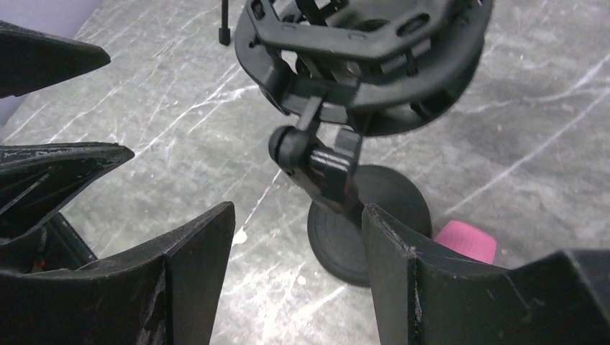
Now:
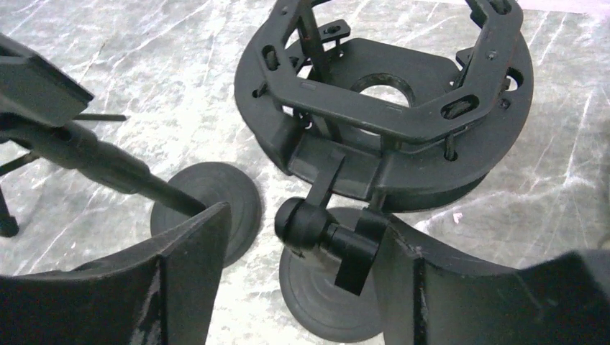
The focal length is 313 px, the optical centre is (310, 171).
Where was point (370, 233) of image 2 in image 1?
on the gripper
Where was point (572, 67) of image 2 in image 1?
out of view
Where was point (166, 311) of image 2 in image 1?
on the gripper
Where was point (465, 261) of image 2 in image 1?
on the gripper
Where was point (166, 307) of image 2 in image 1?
on the gripper
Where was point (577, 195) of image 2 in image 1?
out of view
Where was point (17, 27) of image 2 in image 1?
out of view
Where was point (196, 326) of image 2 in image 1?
on the gripper
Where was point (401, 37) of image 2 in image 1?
out of view
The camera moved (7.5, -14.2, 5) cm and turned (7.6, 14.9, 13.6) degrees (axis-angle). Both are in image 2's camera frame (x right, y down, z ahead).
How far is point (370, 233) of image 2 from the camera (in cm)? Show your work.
In image 1: it moves with the camera, so can't triangulate
Estimated depth ≈ 10.6 cm
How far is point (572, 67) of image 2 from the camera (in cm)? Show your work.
In image 1: out of view, so can't triangulate
Estimated depth ≈ 30.8 cm
